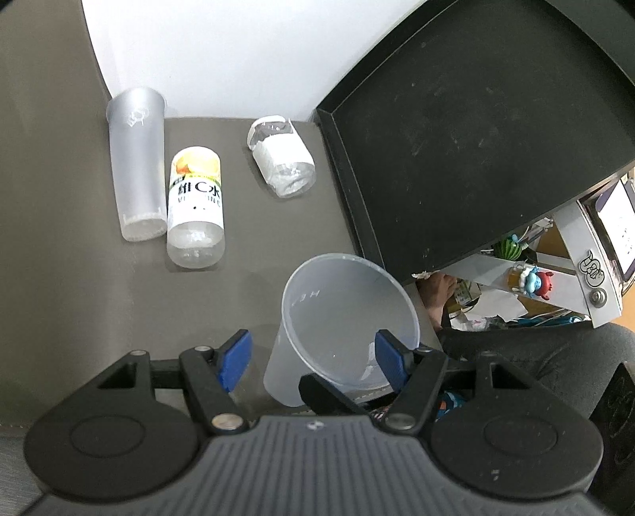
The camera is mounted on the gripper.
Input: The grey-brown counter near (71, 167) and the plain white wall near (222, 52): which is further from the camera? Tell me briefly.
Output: It would be the plain white wall.
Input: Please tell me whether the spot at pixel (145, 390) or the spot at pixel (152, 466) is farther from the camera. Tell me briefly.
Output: The spot at pixel (145, 390) is the more distant one.
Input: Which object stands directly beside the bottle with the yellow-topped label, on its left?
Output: A tall, translucent, frosted cup stands directly to the left of that bottle.
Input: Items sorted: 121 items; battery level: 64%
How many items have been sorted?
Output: 121 items.
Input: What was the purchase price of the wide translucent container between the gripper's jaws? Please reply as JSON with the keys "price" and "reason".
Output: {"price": null, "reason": "The purchase price cannot be determined from the photo."}
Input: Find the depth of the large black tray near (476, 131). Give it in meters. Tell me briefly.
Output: Depth: 0.308 m.
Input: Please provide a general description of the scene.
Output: A black gripper with blue-tipped jaws is positioned above a grey-brown surface that holds several translucent containers and bottles. A large black panel with a raised edge occupies the upper right, against a white background. At the right, part of a person is visible near a cluttered area containing small colourful figures.
